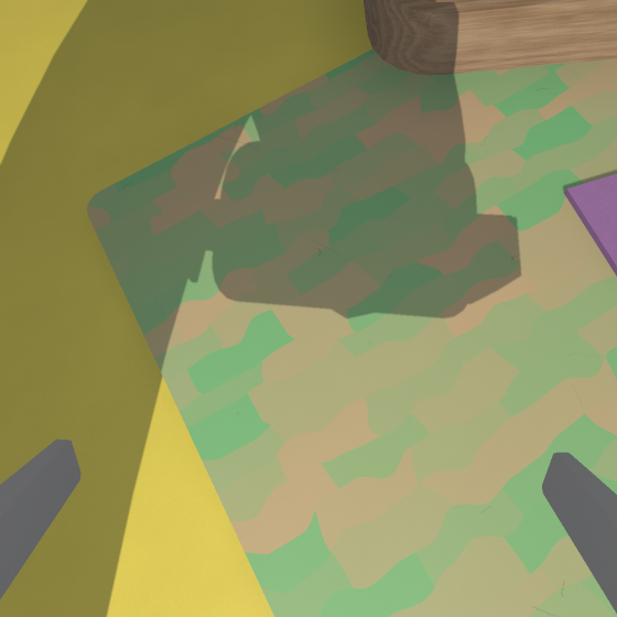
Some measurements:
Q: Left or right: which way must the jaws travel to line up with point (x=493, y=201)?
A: Right
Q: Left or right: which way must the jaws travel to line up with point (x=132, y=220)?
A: Left
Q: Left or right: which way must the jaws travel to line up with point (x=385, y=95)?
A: Right
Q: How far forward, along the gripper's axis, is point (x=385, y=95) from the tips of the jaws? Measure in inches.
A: Roughly 6.1 in
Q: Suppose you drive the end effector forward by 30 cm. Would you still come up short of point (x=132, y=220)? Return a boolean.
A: False
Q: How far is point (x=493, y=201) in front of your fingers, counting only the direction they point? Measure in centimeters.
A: Roughly 11.0 cm
